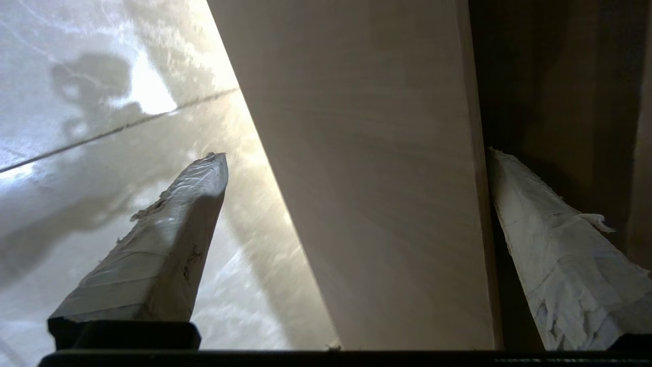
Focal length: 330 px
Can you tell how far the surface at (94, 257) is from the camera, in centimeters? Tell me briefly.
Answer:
35.6 centimeters.
